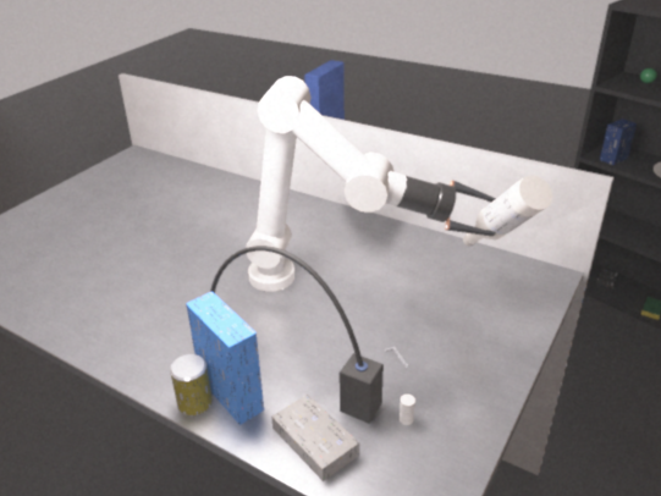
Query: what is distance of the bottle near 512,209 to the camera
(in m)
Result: 1.34 m
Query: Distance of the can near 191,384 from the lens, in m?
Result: 1.27 m
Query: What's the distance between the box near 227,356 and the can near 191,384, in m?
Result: 0.13 m
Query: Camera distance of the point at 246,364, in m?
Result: 1.24 m
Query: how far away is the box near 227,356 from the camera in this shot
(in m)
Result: 1.21 m
